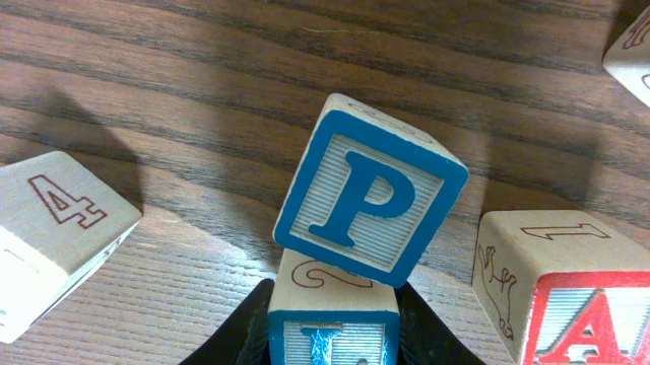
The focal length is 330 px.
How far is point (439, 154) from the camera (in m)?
0.059
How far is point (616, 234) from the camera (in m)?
0.080
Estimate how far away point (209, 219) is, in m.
0.100
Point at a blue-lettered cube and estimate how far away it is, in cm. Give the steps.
Pixel: (332, 309)
Endpoints: (269, 307), (397, 307)
Size in the image = 397 - 269 = 128 px
Physical size ≈ 2.8 cm
Depth = focal length * physical size / size in the image = 330 * 2.8 / 128 = 7.2 cm
